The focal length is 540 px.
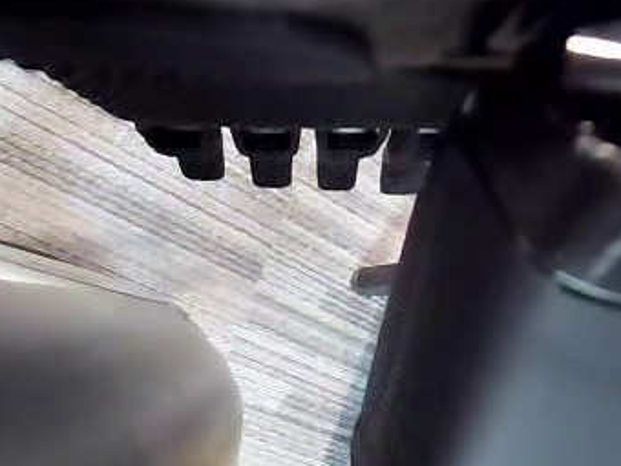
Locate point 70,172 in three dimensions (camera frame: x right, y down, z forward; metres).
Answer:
(-0.195, -0.048, 0.446)

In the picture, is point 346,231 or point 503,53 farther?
point 346,231

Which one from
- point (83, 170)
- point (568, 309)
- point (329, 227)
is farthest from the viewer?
point (329, 227)

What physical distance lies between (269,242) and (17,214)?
0.213 m

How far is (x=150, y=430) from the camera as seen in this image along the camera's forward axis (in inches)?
4.33

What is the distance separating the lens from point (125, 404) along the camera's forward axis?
0.109 meters

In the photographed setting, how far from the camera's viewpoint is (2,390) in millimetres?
90

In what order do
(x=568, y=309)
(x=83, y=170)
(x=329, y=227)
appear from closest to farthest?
1. (x=568, y=309)
2. (x=83, y=170)
3. (x=329, y=227)

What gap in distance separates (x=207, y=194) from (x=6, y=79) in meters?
0.175

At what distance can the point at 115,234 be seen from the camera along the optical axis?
0.458 meters

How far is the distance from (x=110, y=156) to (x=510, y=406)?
18.32 inches

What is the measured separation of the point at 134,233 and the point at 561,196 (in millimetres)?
458

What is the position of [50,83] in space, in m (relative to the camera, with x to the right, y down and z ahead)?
(-0.207, -0.118, 0.445)

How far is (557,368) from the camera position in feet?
0.122

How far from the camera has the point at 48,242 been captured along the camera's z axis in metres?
0.436

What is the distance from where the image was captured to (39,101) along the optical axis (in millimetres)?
440

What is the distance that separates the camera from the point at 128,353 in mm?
123

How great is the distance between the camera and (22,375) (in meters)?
0.095

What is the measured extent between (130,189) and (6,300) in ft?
1.212

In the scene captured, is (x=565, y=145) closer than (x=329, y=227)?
Yes

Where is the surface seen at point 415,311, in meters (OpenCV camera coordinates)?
(0.009, 0.007, 0.048)
